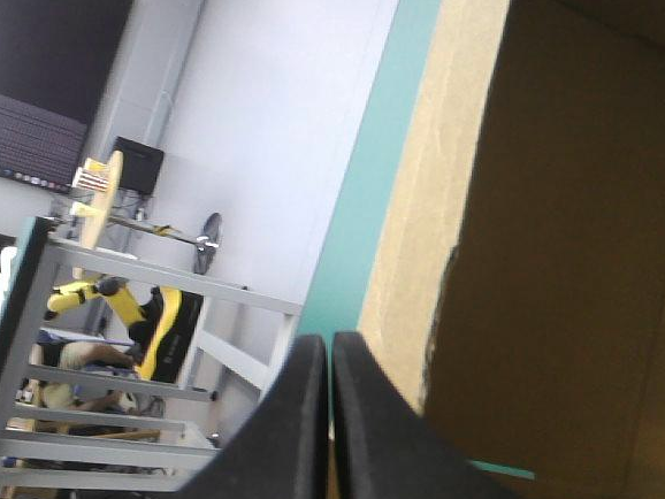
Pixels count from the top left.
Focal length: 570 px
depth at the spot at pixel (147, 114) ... 187.7 inches
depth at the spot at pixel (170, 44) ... 186.5 inches
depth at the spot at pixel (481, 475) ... 2.7 inches
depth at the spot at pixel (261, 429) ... 3.2 inches
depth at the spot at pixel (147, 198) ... 192.4 inches
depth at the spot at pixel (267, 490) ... 2.6 inches
